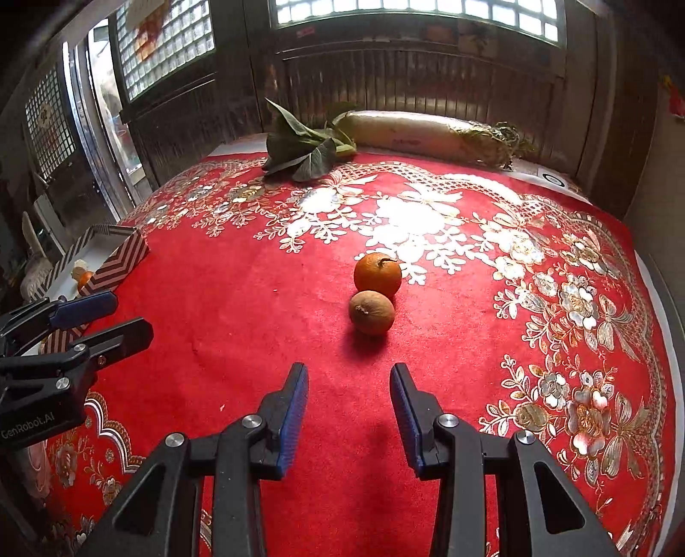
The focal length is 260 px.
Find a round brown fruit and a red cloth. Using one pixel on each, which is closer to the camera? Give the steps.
Round brown fruit: at (372, 312), depth ≈ 15.0 cm
Red cloth: at (236, 308), depth ≈ 18.9 cm
Compare the depths: 15.0 < 18.9
Closer: round brown fruit
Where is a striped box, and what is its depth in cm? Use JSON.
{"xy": [132, 250], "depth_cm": 23.1}
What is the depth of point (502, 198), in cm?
26.4
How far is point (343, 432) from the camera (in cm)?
12.9
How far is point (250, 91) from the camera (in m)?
0.50
